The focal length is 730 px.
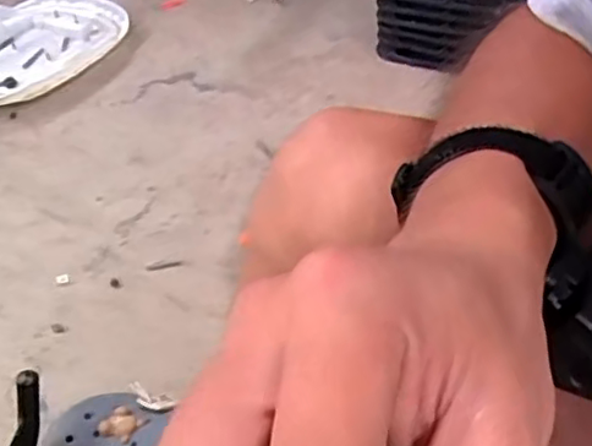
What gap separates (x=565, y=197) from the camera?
260 millimetres

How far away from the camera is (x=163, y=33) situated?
1.313m

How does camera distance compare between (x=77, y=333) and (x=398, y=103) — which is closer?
(x=77, y=333)

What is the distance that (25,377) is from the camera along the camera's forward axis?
2.039ft

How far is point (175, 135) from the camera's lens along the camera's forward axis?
1.125m

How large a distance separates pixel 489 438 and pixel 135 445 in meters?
0.569

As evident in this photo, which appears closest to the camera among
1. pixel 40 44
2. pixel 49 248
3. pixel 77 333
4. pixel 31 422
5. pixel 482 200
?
pixel 482 200

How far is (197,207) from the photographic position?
0.992 m

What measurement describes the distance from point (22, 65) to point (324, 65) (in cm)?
52.5

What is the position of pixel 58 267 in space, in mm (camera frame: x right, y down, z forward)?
(-300, 56, 923)

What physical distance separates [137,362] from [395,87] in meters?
0.613

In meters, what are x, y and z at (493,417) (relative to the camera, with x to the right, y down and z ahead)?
(0.042, 0.041, 0.156)

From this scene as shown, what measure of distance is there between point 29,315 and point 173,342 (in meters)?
0.180

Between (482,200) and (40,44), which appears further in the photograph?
(40,44)

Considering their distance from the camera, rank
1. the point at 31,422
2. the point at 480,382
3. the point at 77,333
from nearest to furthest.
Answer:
the point at 480,382 → the point at 31,422 → the point at 77,333

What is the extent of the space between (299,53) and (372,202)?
3.108 feet

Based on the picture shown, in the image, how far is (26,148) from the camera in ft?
3.624

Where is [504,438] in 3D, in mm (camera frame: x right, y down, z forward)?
(43, 45, 154)

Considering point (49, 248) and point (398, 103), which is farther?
point (398, 103)

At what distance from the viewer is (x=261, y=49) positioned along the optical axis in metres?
1.252

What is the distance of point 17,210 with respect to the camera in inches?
39.35

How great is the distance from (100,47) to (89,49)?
0.78 inches

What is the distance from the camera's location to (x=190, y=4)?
4.533 feet
